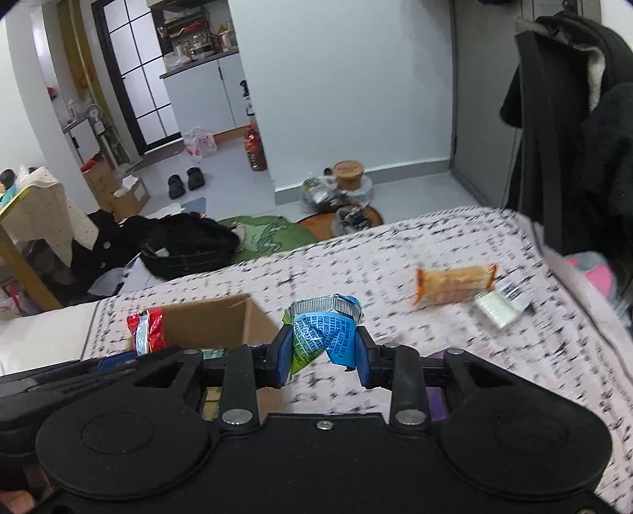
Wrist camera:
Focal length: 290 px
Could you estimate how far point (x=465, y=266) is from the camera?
About 37.8 centimeters
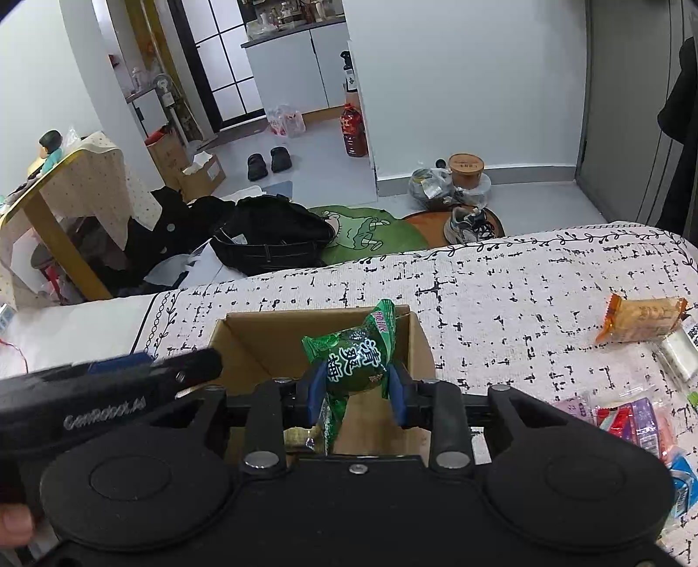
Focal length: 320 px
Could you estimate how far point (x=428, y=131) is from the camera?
About 115.8 centimeters
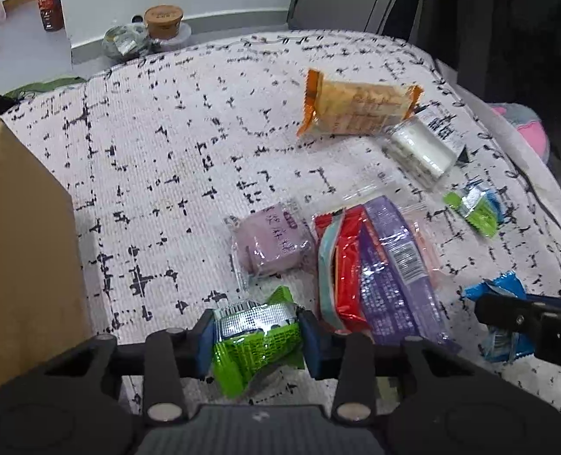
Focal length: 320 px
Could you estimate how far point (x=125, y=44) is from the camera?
About 83.9 centimeters
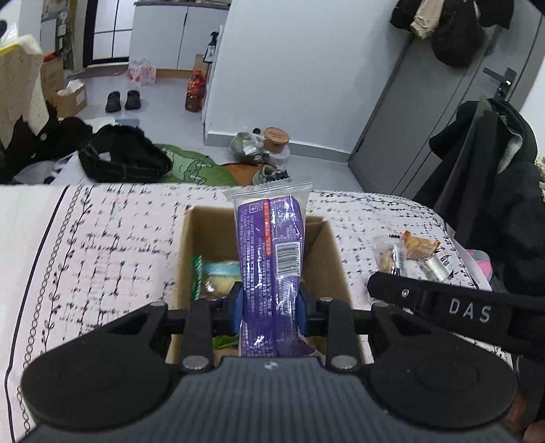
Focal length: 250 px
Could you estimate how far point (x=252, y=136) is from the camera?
About 120.6 centimeters
